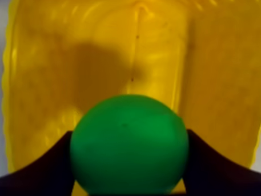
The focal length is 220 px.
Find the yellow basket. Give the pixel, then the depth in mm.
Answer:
(219, 73), 199 mm

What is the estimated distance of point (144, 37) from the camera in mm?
226

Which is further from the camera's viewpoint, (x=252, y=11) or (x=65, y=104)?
(x=65, y=104)

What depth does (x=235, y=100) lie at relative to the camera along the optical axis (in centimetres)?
17.8

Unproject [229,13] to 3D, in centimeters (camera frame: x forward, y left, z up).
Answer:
(16.8, -8.7, 7.3)

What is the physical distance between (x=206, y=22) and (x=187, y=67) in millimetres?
55

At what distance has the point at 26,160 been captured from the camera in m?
0.159

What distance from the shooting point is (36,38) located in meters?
0.162

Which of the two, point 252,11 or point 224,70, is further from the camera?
point 224,70

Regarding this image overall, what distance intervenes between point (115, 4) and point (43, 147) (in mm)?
155

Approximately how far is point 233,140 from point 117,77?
134 millimetres

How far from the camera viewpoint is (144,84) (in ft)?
0.792

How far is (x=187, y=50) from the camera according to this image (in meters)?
0.233

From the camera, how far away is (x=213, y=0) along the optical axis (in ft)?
0.575

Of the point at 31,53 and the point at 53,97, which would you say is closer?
the point at 31,53

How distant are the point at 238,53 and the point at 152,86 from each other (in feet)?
0.335

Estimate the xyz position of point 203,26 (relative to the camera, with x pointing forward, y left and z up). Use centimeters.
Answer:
(21.0, -7.5, 7.3)

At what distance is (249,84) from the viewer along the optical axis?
0.162m
